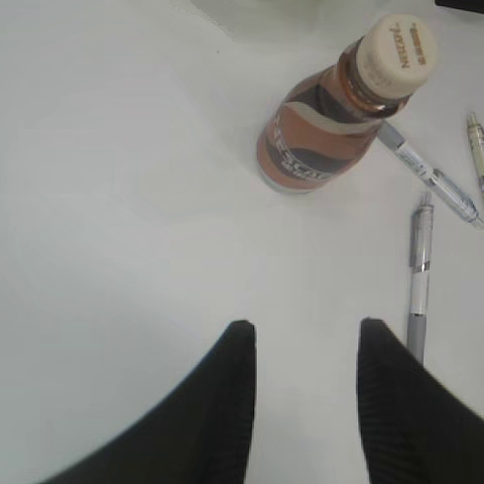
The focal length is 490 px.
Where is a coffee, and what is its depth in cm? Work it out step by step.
Location: (329, 132)
Edges: (315, 73), (379, 137)
Span in the image = sqrt((379 - 315)^2 + (137 - 73)^2) = 91 px
True span: about 4.7 cm
Depth = focal length * true span / span in the image = 490 * 4.7 / 91 = 25.3 cm
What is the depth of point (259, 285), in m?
0.338
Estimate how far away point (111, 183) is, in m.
0.318
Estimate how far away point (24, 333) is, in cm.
28.9
